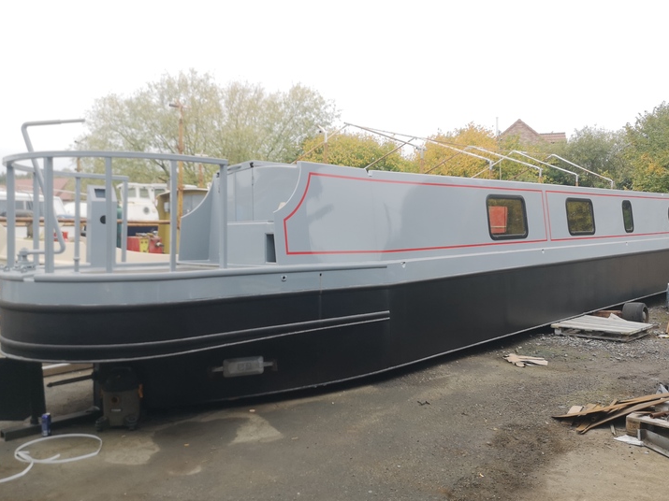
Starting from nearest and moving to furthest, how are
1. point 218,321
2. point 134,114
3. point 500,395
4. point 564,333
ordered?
point 218,321 → point 500,395 → point 564,333 → point 134,114

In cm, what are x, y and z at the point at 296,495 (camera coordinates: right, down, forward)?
(-23, 145, 349)

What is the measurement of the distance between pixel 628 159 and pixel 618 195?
1679 centimetres

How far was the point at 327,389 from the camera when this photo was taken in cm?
549

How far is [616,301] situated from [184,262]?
282 inches

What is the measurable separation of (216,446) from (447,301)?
304 cm

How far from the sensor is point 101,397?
480 centimetres

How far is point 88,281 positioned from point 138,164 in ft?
73.8

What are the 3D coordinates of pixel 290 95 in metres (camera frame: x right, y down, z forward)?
(-1.89, -6.66, 25.16)

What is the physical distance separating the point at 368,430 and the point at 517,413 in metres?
1.34

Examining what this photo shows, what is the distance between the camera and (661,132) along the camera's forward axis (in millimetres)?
22897

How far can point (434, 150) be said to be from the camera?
1889cm

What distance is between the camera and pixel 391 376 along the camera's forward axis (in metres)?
5.99

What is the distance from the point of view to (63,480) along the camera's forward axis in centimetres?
371

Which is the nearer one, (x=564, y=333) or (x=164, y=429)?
(x=164, y=429)

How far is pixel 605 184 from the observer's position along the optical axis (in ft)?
86.7

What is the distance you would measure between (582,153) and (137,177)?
22052mm

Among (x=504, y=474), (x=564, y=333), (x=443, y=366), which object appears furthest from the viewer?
(x=564, y=333)

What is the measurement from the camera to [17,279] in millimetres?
4269

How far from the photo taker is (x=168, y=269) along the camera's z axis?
15.8 ft

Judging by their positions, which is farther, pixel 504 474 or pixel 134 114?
pixel 134 114

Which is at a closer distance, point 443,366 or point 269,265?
point 269,265

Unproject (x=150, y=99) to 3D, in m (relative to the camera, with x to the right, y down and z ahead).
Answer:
(-7.92, -6.50, 25.22)
